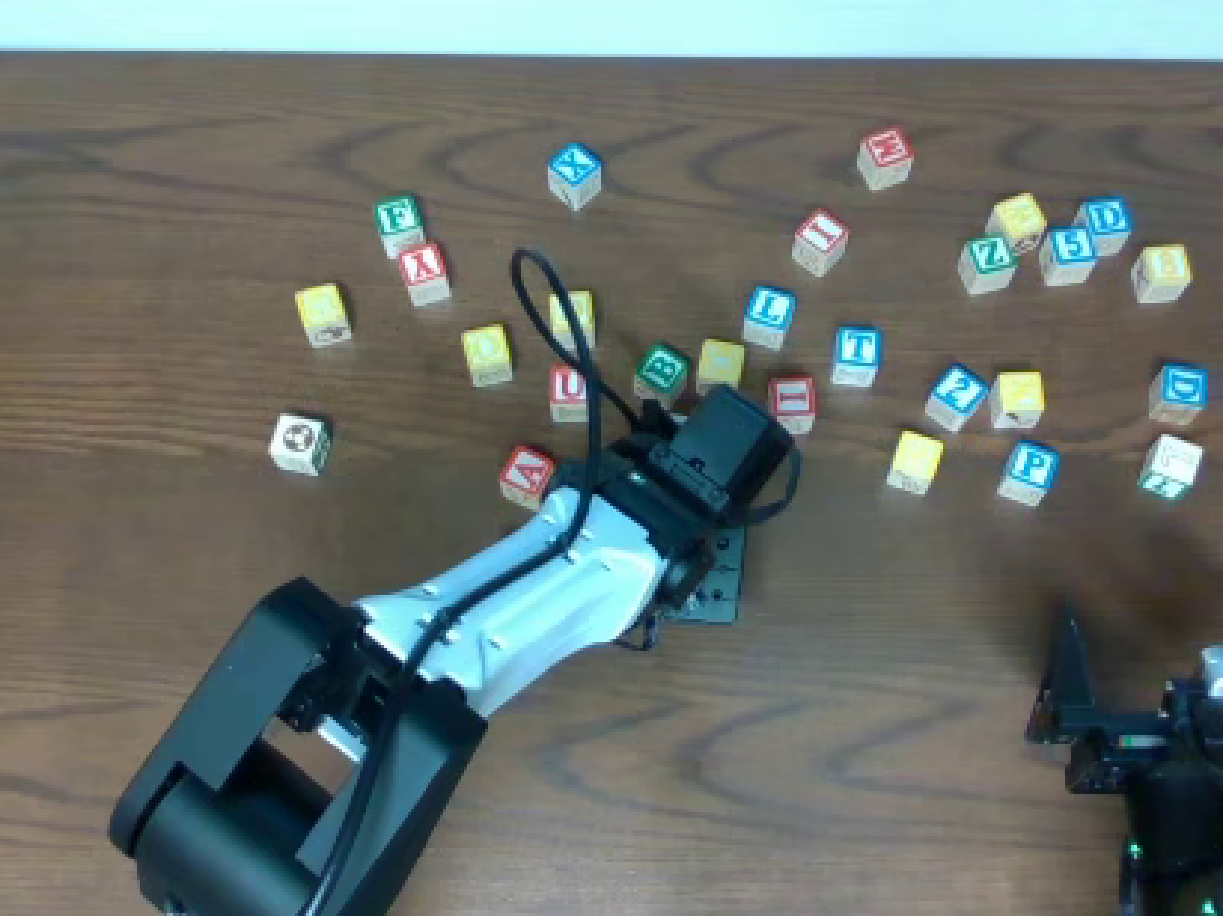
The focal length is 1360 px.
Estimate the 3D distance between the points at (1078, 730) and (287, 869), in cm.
43.3
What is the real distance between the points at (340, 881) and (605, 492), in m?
0.24
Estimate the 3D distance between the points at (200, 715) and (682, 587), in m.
0.26
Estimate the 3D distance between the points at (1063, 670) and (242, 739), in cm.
44.1
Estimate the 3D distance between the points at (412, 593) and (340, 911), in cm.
12.2
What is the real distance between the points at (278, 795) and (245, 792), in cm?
1.1
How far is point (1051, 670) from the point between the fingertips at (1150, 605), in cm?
6.7
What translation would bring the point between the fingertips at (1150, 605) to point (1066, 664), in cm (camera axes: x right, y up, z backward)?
-6.0, -3.0, 4.0
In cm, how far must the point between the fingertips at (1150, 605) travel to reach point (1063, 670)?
8.2
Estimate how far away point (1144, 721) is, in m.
0.70
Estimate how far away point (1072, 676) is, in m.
0.72
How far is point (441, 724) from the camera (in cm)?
46.3
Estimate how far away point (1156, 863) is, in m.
0.70
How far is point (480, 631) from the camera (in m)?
0.52
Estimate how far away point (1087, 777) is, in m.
0.73
